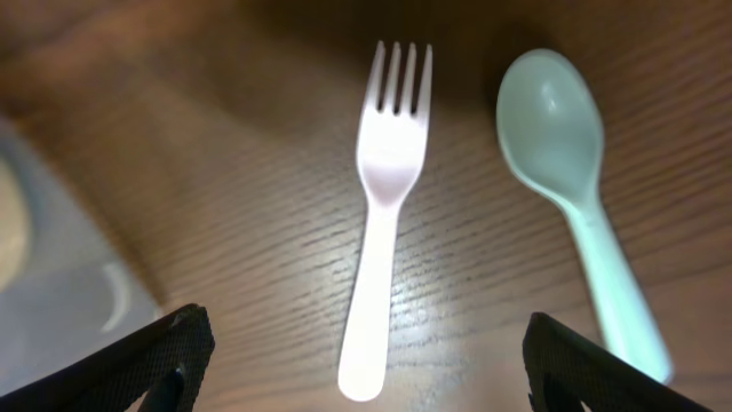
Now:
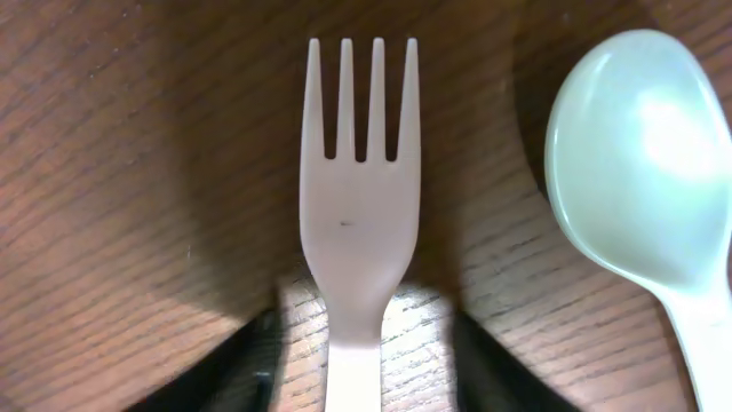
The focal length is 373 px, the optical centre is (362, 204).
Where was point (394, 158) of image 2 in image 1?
[414, 115]
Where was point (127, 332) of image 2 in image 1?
[234, 217]
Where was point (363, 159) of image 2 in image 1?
[397, 114]
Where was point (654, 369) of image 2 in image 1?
[566, 268]
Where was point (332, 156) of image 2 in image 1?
[380, 110]
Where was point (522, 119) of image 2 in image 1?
[488, 98]
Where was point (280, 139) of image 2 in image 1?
[352, 97]
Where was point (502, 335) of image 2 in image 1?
[471, 236]
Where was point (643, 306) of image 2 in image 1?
[557, 223]
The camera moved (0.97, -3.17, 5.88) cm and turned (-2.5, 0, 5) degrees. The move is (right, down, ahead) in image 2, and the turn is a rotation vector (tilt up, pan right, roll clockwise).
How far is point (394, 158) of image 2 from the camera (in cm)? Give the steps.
In image 1: (414, 115)
Lens distortion: small
Corrected for the turn = (414, 115) rotated by (2.5, 0, -5) degrees = (406, 93)
Parallax in y = 93 - 158 = -65 px
Pixels from centre = 93 - 204 = -111 px
Depth = (focal length * move down - pixels from centre * move ahead) / parallax = (373 * (-3.17) - (-111) * 5.88) / (-65) = (-1182.41 - (-652.68)) / (-65) = -529.73 / (-65) = 8.1 cm
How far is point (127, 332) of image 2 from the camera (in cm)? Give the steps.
In image 1: (234, 217)
Lens distortion: small
Corrected for the turn = (234, 217) rotated by (2.5, 0, -5) degrees = (235, 212)
Parallax in y = 212 - 332 = -120 px
Pixels from centre = 212 - 204 = 8 px
Depth = (focal length * move down - pixels from centre * move ahead) / parallax = (373 * (-3.17) - 8 * 5.88) / (-120) = (-1182.41 - 47.04) / (-120) = -1229.45 / (-120) = 10.2 cm
